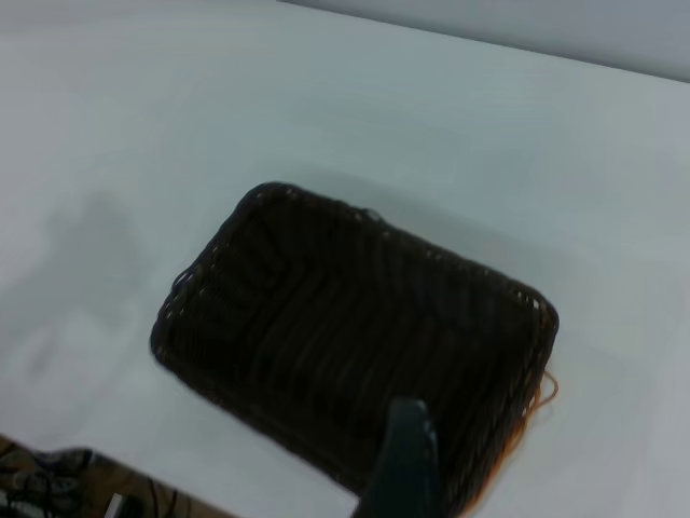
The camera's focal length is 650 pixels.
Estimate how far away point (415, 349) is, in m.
0.632
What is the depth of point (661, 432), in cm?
58.3
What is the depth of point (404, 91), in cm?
79.2
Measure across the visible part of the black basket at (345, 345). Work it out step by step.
Physical size ≈ 31.8 cm
Edge pixels: (192, 264), (523, 430)
Apparent size = √((523 - 192)² + (430 - 264)²) = 370 px
